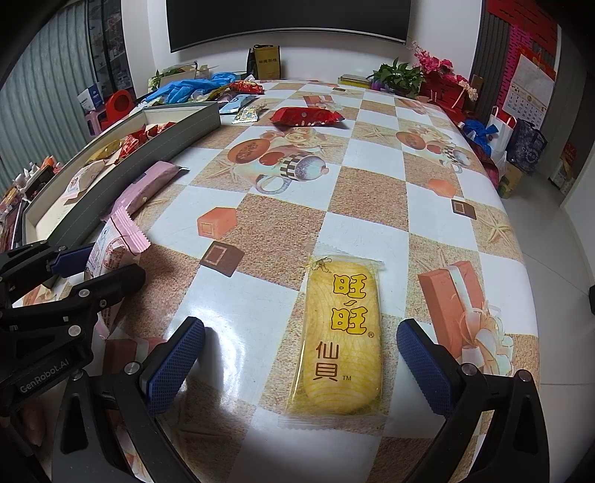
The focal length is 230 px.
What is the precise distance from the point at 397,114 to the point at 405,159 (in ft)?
0.534

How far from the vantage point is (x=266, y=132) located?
0.777 feet

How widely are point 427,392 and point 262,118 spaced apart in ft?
1.078

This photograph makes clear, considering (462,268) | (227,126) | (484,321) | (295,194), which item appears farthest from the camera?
(227,126)

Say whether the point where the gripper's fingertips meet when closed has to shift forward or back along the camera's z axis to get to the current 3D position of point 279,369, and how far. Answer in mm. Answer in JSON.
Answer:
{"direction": "back", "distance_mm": 29}

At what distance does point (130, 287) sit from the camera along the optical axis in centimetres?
11.2

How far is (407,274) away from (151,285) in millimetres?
161

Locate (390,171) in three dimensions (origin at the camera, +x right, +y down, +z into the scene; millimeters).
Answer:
(85, -77, 194)

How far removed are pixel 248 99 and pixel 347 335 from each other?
383mm

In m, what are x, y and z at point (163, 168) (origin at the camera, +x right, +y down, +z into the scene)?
(-0.128, -0.080, 0.178)

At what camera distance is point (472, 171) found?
20.4cm

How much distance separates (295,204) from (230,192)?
0.178 ft

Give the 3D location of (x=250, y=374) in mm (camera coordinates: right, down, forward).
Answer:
(-24, 58, 97)

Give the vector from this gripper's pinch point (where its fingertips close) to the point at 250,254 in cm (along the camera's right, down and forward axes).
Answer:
(-3.2, -3.6, 0.9)

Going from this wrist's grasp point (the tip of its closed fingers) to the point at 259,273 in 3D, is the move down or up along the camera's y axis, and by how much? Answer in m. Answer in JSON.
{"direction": "up", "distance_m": 0.025}

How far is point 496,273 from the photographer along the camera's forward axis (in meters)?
0.126

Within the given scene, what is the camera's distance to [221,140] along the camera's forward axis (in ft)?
0.759

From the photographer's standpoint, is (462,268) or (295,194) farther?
(295,194)

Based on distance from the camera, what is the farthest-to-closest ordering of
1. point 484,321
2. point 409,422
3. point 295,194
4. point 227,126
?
point 227,126
point 295,194
point 484,321
point 409,422

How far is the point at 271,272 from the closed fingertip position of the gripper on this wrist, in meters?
0.032

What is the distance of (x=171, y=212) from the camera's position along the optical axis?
16.1 cm

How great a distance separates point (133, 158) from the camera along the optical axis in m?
0.164

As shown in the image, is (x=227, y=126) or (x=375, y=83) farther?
(x=375, y=83)

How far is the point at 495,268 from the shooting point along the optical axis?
0.129 metres

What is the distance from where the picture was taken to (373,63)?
102.7 cm

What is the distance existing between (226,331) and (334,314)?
0.183 feet

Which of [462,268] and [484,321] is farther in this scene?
[462,268]
